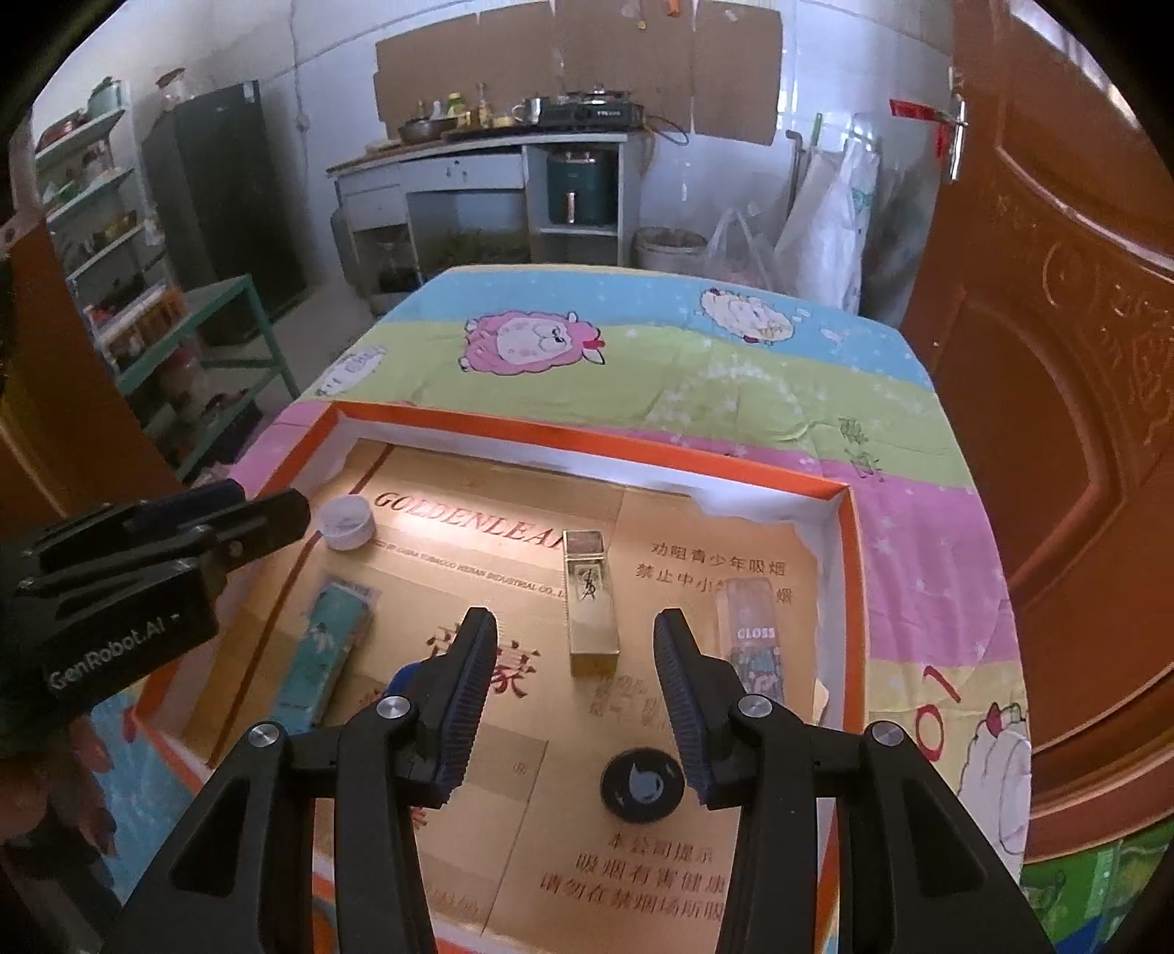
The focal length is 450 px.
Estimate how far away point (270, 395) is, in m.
1.461
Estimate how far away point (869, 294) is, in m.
1.097
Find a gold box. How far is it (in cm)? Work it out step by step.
Location: (589, 602)
Edge pixels: (566, 604), (613, 601)
Span in the image = √((613 - 566)² + (604 - 601)²) = 47 px
True span ≈ 1.8 cm
Distance = focal length · true span / span in the image = 450 · 1.8 / 47 = 17.2 cm
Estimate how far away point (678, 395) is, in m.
0.291
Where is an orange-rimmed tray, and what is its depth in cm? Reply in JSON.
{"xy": [852, 558], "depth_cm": 17.2}
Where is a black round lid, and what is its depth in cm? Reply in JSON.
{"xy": [643, 784], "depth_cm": 13.2}
